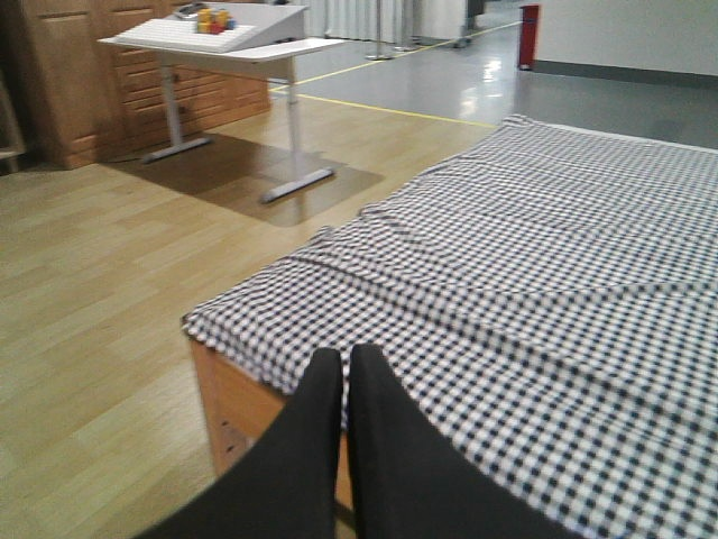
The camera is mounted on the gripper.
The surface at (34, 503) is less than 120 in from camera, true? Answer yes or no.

yes

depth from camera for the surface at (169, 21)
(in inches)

118.3 in

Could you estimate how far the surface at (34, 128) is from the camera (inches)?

125.7 in

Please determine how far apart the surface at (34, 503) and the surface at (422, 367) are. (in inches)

37.5 in

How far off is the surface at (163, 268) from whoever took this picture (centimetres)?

211.4 cm

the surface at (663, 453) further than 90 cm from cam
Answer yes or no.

no

